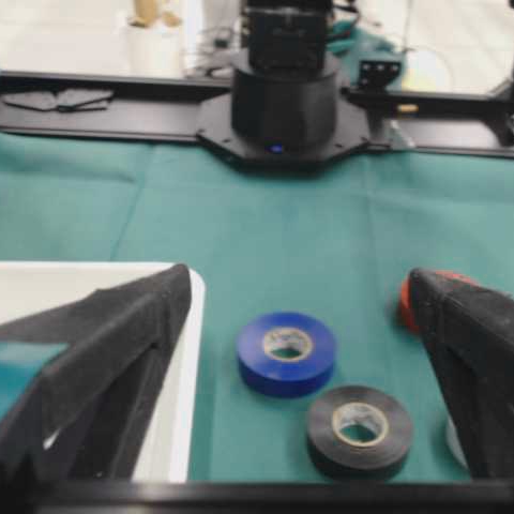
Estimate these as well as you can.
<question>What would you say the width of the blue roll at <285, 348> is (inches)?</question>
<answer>I'd estimate 2.8 inches.</answer>
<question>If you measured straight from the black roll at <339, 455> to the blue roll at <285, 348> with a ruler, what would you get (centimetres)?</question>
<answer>Around 12.1 centimetres.</answer>
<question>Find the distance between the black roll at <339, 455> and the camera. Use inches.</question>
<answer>Its depth is about 16.9 inches.</answer>
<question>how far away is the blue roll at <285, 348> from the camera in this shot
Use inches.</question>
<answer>Roughly 21.0 inches from the viewpoint.</answer>
